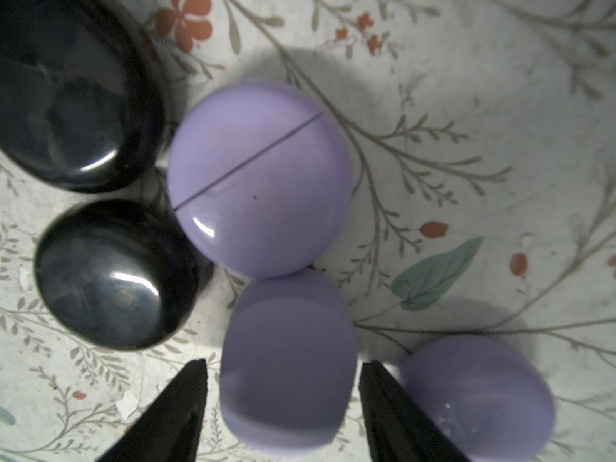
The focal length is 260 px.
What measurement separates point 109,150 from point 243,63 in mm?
42

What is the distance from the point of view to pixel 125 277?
71 millimetres

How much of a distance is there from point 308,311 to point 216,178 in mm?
40

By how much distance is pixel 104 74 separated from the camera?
2.19 inches

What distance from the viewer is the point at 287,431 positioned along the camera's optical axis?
3.15 inches

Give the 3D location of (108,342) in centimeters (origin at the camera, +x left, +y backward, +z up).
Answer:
(6.5, -7.9, -3.4)

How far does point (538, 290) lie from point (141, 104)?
0.133 m

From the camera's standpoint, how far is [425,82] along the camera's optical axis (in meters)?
0.074

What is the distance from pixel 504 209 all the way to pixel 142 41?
0.113 metres

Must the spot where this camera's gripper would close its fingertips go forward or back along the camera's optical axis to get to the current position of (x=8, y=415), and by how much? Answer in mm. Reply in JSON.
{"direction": "forward", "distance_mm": 22}

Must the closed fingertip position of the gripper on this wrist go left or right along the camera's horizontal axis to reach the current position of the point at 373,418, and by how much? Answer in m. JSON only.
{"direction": "right", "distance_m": 0.029}

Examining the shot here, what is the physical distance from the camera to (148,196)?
0.083 metres

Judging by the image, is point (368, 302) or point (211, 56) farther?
point (368, 302)

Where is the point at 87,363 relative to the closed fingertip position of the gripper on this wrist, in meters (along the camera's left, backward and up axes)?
(0.089, -0.011, -0.005)

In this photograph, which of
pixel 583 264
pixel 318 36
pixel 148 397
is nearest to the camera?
pixel 318 36

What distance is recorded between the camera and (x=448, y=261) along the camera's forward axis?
92 millimetres

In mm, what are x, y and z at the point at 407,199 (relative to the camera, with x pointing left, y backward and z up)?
(-31, -85, 9)

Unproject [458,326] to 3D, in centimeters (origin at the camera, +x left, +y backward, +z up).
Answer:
(-5.4, -10.0, -3.2)

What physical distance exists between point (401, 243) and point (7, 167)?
5.38 inches

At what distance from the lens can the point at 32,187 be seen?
82 millimetres

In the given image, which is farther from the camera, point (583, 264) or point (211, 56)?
point (583, 264)

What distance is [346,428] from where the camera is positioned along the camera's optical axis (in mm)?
118

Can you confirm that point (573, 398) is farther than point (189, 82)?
Yes

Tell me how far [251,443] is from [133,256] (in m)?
0.066

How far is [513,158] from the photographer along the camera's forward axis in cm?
8.1

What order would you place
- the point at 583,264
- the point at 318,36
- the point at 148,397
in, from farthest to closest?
the point at 148,397 → the point at 583,264 → the point at 318,36

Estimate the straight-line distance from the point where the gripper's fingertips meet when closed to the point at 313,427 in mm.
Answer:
19
